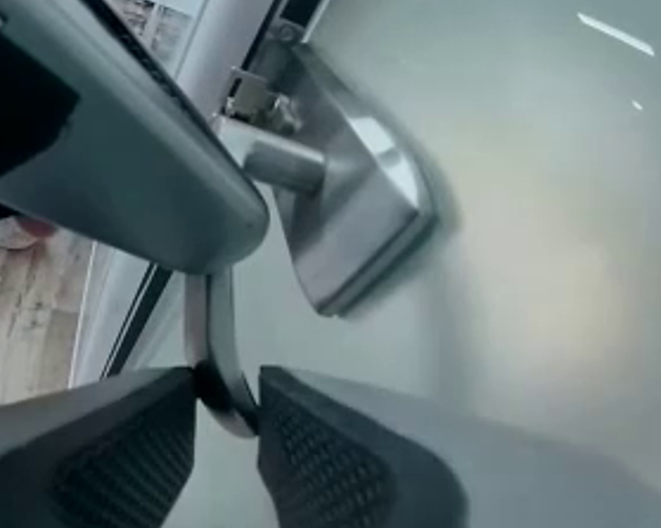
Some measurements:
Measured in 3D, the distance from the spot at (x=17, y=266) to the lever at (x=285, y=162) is 1.281 meters.
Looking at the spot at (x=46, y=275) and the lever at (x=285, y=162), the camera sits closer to the lever at (x=285, y=162).
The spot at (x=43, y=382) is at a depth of 0.820 meters.
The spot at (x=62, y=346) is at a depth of 0.898 meters.
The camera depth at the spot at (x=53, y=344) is 0.883 meters.
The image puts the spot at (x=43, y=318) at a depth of 0.898 meters.
